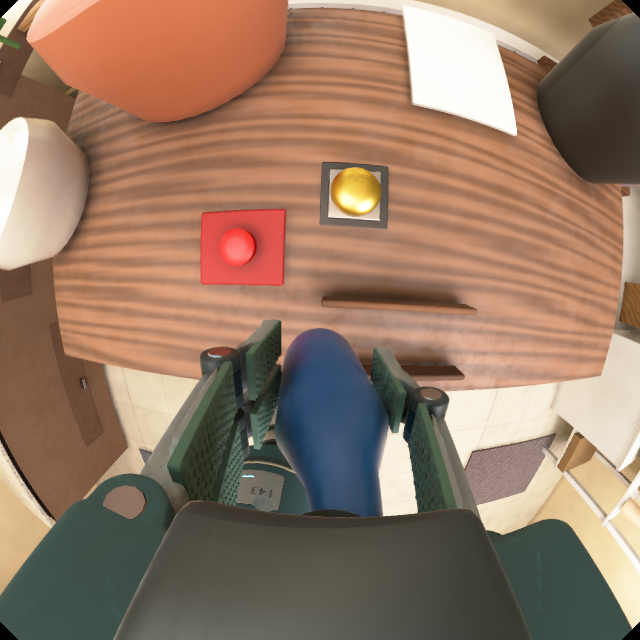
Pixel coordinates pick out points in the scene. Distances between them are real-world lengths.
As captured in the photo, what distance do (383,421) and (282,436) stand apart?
0.052 metres

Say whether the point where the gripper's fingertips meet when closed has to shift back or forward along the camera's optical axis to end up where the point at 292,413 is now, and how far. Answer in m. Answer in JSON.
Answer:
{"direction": "back", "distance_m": 0.048}

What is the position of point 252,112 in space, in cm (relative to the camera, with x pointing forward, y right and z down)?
(31.0, -10.3, -31.8)

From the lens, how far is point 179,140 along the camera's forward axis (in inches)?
12.60

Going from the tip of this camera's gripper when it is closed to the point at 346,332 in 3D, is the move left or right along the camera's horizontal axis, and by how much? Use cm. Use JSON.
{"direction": "right", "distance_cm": 3.4}

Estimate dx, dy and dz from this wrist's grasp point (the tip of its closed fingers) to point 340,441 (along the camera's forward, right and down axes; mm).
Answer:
(-69, 4, 15)

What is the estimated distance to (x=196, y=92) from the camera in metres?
0.237

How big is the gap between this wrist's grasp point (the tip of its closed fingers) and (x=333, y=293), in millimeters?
216

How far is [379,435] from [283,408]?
0.164ft

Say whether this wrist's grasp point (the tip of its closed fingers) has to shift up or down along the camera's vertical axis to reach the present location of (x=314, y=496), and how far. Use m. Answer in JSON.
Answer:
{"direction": "down", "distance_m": 0.031}

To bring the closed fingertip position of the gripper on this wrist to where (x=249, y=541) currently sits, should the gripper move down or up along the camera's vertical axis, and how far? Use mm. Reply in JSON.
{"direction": "up", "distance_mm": 17}

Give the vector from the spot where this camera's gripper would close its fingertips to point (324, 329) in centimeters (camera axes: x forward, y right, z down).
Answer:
(5.4, -0.1, -2.8)

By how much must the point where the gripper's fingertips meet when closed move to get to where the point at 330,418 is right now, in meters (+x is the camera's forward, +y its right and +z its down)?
(-0.059, 0.000, 0.008)

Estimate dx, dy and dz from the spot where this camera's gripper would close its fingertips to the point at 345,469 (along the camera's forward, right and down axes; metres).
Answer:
(-0.081, 0.005, 0.021)

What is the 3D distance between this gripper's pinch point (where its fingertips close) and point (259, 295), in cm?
23.7

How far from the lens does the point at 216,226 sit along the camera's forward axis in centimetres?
34.9

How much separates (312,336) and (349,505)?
0.142m

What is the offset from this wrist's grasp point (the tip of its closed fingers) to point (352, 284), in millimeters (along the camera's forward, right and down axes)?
(199, 41, -86)

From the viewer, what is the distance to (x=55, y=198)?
0.245m

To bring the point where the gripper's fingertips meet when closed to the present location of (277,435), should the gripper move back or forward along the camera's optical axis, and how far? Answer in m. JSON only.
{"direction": "back", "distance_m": 0.042}
